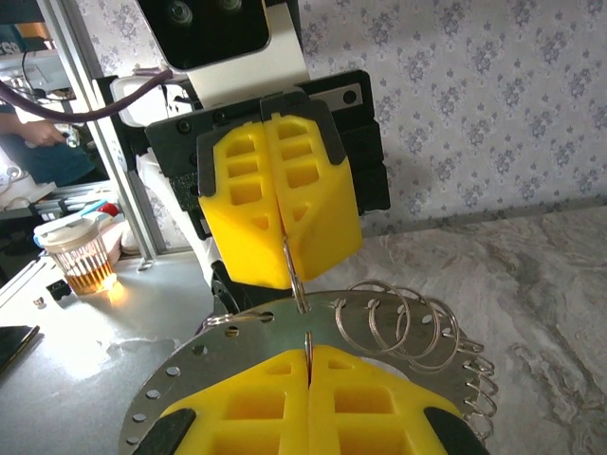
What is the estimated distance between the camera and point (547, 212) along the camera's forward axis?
75.9cm

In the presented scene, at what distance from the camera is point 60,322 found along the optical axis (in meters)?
0.610

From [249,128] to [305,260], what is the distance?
6.3cm

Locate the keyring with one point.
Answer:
(296,280)

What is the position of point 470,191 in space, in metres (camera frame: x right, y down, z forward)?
(0.335, -0.073, 0.744)

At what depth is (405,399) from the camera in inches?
2.61

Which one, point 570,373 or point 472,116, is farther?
point 472,116

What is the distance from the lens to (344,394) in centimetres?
7.2

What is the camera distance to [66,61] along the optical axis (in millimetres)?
588

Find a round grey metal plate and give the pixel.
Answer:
[180,384]

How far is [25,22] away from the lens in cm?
65.0

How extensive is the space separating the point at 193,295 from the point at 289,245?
0.566 meters

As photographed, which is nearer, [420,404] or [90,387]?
[420,404]

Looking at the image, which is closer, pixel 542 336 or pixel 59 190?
pixel 542 336

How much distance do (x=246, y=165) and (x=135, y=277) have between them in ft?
2.160

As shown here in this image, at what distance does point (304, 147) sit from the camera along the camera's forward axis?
13.1cm

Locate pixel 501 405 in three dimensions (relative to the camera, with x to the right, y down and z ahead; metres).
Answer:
(0.207, 0.187, 0.385)

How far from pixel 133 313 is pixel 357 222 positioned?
584 mm

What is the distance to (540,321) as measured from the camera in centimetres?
47.5
